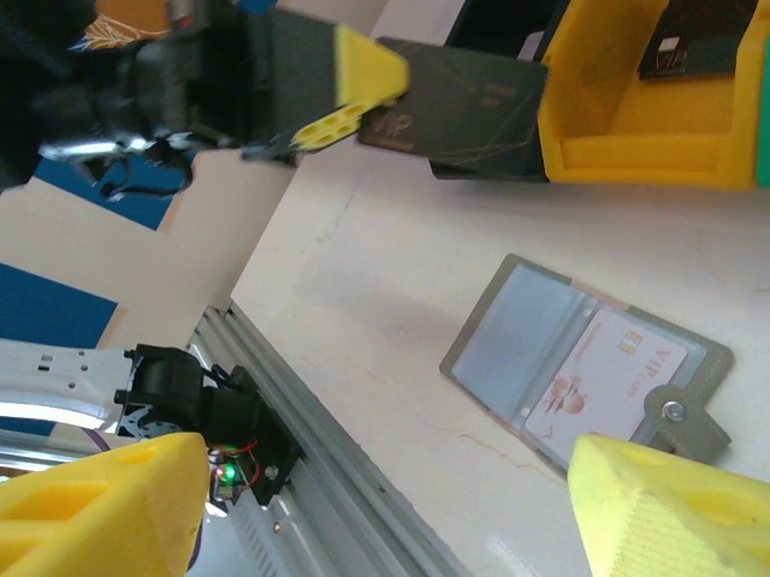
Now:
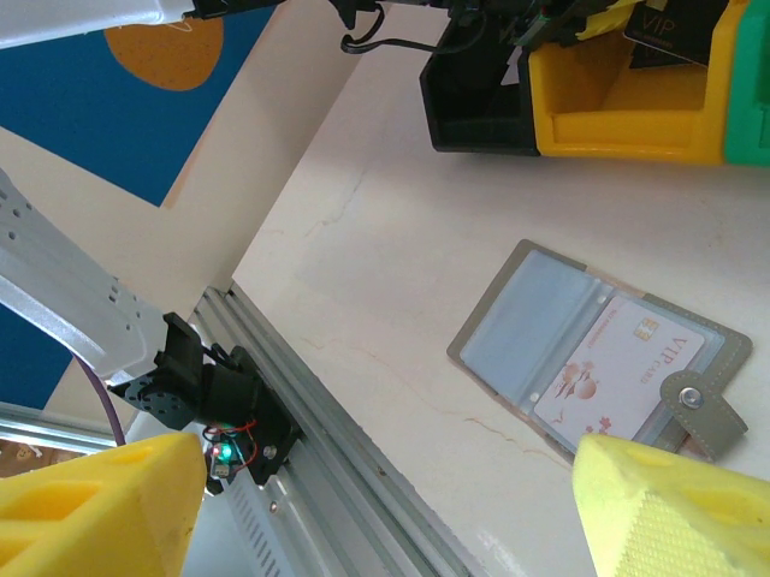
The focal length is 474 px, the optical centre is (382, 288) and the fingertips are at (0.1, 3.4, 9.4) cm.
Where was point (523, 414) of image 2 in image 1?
[515, 429]
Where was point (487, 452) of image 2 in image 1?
[482, 468]
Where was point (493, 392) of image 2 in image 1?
[485, 408]
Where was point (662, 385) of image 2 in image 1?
[645, 399]
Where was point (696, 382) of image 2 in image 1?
[678, 396]
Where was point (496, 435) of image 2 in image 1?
[489, 451]
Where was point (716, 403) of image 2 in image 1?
[699, 416]
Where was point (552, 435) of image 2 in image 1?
[543, 450]
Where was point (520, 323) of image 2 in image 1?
[509, 339]
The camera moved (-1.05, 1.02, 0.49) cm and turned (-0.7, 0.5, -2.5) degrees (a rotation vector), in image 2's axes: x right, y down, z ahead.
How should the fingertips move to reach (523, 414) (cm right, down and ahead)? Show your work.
In image 1: (515, 429)
Lens distortion: small
Corrected for the turn = (515, 429) rotated by (0.7, -0.5, 2.5) degrees = (504, 428)
Shift in x = 504 - 523 = -19 px
Pixels from centre = 504 - 382 = 122 px
Depth = (focal length * move right - pixels from centre * move ahead) / shift = (474 * (-1.05) - 122 * 0.49) / (-19) = (-497.7 - 59.78) / (-19) = -557.48 / (-19) = 29.3 cm
Right of the camera = (x - centre x) * depth / focal length = (523 - 382) * 29.3 / 474 = 8.7 cm
Down from the camera = (y - centre y) * depth / focal length = (414 - 288) * 29.3 / 474 = 7.8 cm
Offset = (right, down, depth) - fingertips = (8.7, 7.8, 29.3) - (0.1, 3.4, 9.4) = (8.6, 4.4, 19.9) cm
Between the fingers? no
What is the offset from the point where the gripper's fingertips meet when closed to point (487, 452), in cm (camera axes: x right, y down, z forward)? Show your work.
In image 1: (482, 468)
Lens distortion: small
Corrected for the turn = (482, 468) rotated by (0.7, -0.5, 2.5) degrees = (469, 465)
Shift in x = 469 - 487 = -18 px
Pixels from centre = 469 - 382 = 87 px
Depth = (focal length * move right - pixels from centre * move ahead) / shift = (474 * (-1.05) - 87 * 0.49) / (-18) = (-497.7 - 42.63) / (-18) = -540.33 / (-18) = 30.0 cm
Right of the camera = (x - centre x) * depth / focal length = (487 - 382) * 30.0 / 474 = 6.6 cm
Down from the camera = (y - centre y) * depth / focal length = (452 - 288) * 30.0 / 474 = 10.4 cm
Offset = (right, down, depth) - fingertips = (6.6, 10.4, 30.0) - (0.1, 3.4, 9.4) = (6.5, 7.0, 20.6) cm
Between the fingers? no
